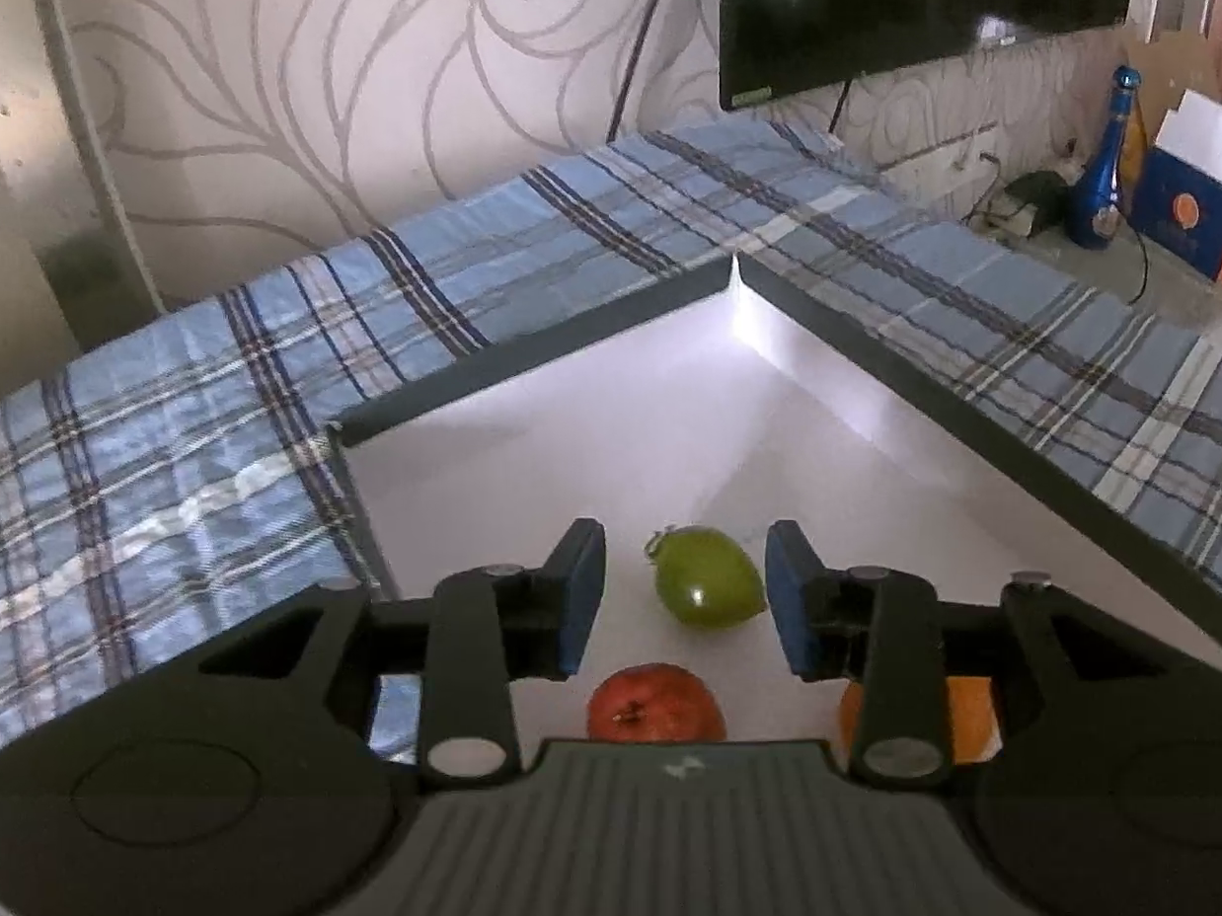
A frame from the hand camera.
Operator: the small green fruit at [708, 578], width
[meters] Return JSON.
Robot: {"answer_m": 0.027}
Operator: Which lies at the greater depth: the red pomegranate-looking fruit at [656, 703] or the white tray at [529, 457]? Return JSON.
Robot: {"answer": "white tray"}
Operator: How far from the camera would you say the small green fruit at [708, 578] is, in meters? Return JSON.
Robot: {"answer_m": 0.194}
